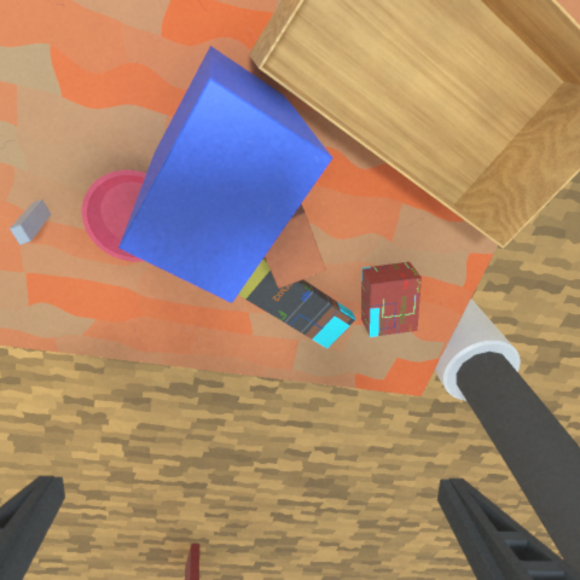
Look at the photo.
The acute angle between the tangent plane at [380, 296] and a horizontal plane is 0°.
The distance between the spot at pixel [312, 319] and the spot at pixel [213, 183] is 11.4 in.
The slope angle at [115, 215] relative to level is 0°.
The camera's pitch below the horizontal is 58°.
